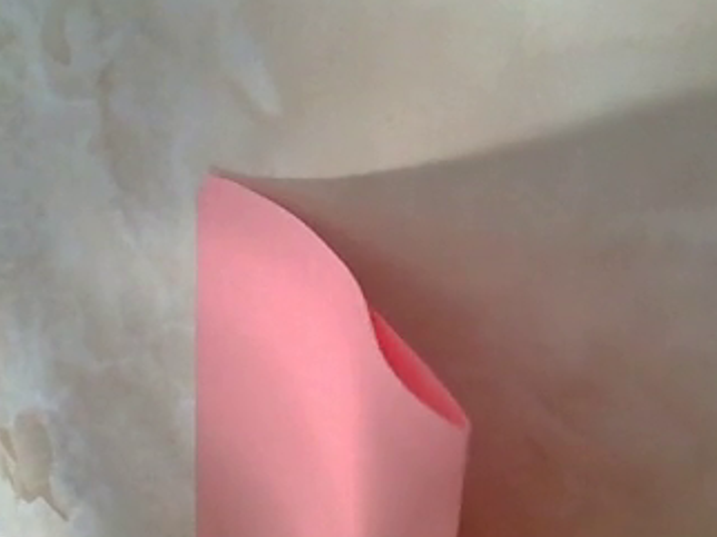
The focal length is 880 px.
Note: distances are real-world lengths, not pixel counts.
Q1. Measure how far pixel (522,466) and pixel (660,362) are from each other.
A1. 0.023 meters

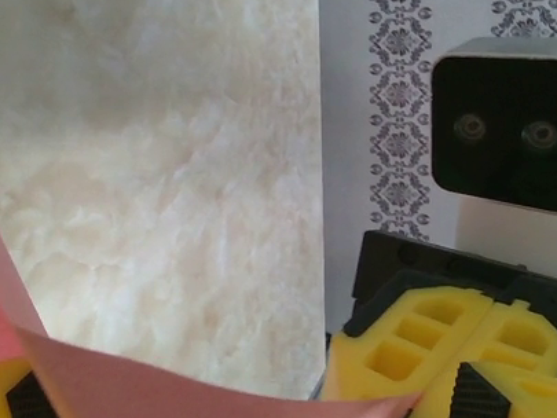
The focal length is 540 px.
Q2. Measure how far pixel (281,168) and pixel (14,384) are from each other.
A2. 0.412 meters

